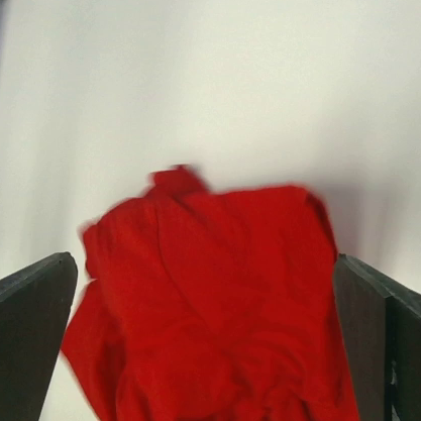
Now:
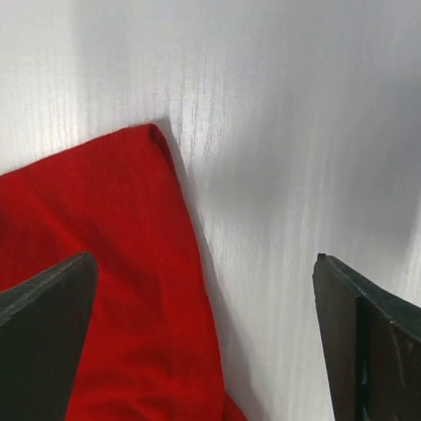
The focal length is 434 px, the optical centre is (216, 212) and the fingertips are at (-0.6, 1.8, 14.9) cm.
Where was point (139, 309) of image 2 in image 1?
[304, 290]
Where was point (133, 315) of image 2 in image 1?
[301, 294]
